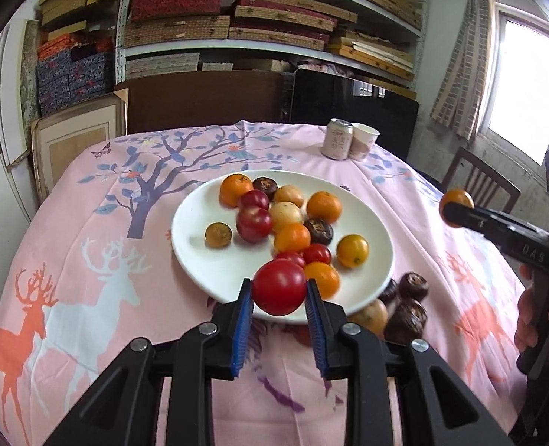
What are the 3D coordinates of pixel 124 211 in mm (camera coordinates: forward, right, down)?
(287, -223, -18)

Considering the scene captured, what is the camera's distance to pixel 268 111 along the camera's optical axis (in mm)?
1133

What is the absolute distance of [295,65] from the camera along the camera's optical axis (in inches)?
44.38

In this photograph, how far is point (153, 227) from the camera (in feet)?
0.891

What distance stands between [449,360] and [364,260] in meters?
0.160

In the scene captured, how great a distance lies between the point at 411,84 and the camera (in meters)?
1.272

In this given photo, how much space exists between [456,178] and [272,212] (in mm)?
1491

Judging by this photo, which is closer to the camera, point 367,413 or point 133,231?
point 367,413

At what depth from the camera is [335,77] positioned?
103.1cm

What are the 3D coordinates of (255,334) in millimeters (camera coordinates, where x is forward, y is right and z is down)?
(186, -18, 99)

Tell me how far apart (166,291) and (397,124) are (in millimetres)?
1624

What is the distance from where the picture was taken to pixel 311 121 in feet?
3.789

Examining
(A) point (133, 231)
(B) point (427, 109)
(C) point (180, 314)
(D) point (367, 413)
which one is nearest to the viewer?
(D) point (367, 413)

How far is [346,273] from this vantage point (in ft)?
0.773

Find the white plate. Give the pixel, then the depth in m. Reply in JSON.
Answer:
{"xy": [192, 241], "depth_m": 0.237}

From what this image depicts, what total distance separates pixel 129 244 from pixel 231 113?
3.374 feet

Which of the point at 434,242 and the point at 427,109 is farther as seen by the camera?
the point at 427,109

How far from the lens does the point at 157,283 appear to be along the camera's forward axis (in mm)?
210
